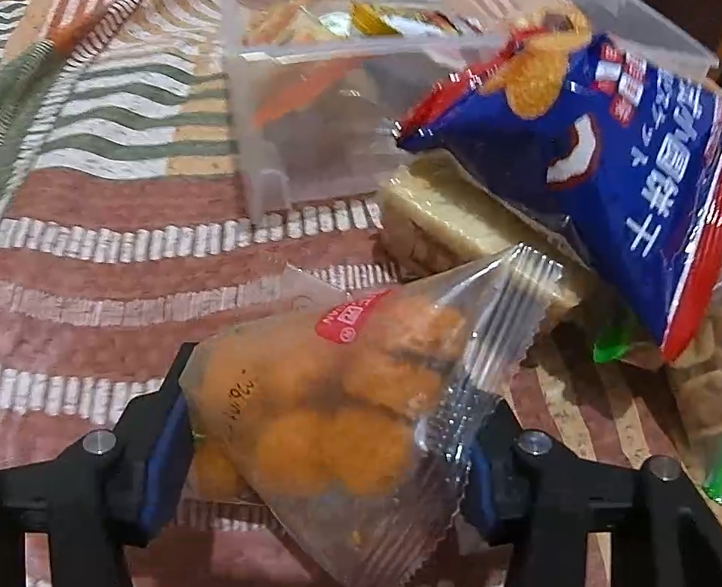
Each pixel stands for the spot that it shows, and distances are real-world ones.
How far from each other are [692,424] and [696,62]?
180mm

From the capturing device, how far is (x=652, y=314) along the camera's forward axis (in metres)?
0.11

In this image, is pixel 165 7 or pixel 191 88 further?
pixel 165 7

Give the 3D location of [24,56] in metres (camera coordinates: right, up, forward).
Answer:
(-0.207, 0.141, 0.203)

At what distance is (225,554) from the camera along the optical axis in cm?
11.9

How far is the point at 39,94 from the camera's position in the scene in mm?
219

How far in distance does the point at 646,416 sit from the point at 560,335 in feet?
0.15

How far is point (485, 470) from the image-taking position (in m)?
0.08

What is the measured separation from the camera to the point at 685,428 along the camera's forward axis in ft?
0.43

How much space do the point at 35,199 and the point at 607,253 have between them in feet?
0.75

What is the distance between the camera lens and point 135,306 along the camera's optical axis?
0.16m

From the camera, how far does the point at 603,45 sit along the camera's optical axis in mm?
111

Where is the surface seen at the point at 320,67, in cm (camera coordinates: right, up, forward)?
(-1.2, 7.2, 13.6)

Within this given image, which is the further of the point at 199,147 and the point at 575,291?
the point at 199,147

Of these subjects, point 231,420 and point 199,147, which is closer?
point 231,420

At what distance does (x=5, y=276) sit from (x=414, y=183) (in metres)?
0.17

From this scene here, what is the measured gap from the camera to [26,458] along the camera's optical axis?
0.402 feet
